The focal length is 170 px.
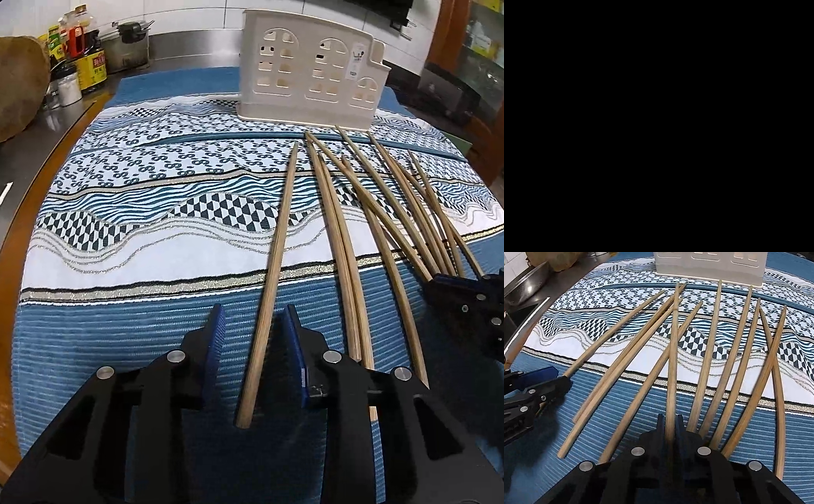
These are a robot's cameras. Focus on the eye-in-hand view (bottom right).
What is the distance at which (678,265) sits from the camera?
231 millimetres

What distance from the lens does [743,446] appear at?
0.108 metres

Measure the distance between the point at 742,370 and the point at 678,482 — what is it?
110mm

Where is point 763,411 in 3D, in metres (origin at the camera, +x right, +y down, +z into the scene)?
(0.087, 0.028, 0.119)

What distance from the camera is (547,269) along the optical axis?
481 mm

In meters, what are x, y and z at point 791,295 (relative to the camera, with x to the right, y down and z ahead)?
(0.217, -0.138, 0.186)

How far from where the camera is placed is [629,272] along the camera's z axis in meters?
0.296

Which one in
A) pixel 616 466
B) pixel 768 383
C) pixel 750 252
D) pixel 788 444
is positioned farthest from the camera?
pixel 750 252

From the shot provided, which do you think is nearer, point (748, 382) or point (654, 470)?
point (654, 470)

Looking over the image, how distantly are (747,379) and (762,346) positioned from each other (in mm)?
49

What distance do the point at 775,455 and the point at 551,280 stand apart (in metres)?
0.864

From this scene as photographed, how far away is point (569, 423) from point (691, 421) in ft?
0.383

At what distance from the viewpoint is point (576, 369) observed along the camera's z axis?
0.587 feet

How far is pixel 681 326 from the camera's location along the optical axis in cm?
18.2

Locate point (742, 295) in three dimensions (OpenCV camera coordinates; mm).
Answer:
(121, -121, 202)

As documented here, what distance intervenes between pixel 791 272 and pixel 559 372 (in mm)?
514

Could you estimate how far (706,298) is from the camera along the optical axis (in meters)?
0.208

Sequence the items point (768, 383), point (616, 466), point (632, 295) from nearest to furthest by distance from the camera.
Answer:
point (616, 466)
point (768, 383)
point (632, 295)

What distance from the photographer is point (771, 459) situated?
0.318 ft

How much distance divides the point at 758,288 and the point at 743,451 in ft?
0.799

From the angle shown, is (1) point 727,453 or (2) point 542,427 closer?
(1) point 727,453

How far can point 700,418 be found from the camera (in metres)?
0.127

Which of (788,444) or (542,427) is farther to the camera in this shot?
(542,427)
